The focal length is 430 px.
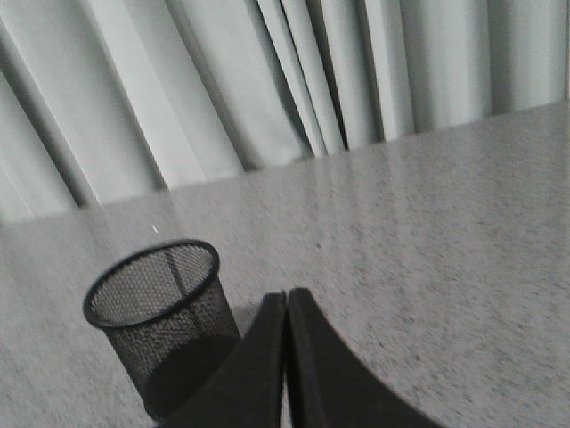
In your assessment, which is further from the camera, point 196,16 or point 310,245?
point 196,16

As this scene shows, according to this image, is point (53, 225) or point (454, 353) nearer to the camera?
point (454, 353)

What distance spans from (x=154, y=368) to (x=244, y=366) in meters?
0.229

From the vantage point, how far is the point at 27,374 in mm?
383

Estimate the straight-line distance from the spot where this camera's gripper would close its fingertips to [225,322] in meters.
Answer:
0.195

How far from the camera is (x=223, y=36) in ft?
2.107

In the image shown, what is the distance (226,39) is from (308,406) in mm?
647

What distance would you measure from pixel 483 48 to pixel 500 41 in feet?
0.101

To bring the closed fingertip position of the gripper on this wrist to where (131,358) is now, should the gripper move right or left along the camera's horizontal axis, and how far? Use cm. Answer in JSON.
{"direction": "left", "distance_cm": 9.9}

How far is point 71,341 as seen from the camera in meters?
0.409

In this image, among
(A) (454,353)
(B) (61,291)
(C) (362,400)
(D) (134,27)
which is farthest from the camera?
(D) (134,27)

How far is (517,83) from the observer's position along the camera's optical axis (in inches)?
26.34

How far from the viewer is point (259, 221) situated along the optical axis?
0.537 meters

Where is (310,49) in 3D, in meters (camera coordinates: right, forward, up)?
(0.032, 0.635, 0.225)

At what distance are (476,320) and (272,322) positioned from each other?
27.0cm

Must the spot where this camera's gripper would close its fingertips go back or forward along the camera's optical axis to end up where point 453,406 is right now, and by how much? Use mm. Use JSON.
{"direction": "forward", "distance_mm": 146}

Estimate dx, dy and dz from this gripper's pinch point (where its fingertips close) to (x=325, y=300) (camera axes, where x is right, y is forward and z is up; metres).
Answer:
(0.031, 0.259, -0.050)

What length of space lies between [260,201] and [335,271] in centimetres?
20.3

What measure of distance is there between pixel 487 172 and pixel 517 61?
0.253 meters

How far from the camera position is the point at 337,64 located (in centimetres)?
65.9

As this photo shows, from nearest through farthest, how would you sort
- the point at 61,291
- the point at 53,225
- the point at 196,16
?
the point at 61,291 < the point at 196,16 < the point at 53,225

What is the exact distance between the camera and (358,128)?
0.701 meters

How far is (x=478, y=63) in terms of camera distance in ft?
2.123

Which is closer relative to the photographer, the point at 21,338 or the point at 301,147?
the point at 21,338

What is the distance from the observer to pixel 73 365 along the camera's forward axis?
0.380 meters

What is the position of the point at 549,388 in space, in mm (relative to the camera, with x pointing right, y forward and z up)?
(154, 258, -108)

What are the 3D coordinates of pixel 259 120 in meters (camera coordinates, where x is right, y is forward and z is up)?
(-0.046, 0.699, 0.134)
